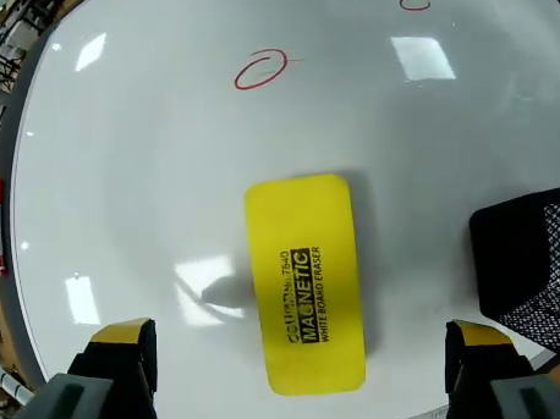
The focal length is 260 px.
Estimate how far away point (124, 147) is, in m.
0.155
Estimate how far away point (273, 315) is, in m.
0.114
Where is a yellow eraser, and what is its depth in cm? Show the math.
Pixel: (298, 219)
Edge pixels: (256, 291), (358, 280)
Size in the image = √((358 - 256)² + (291 - 280)²) = 103 px
Real size ≈ 4.7 cm
Depth = focal length · real size / size in the image = 260 · 4.7 / 103 = 11.9 cm
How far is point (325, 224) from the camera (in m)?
0.115
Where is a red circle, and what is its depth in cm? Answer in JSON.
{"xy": [285, 60], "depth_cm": 15.1}
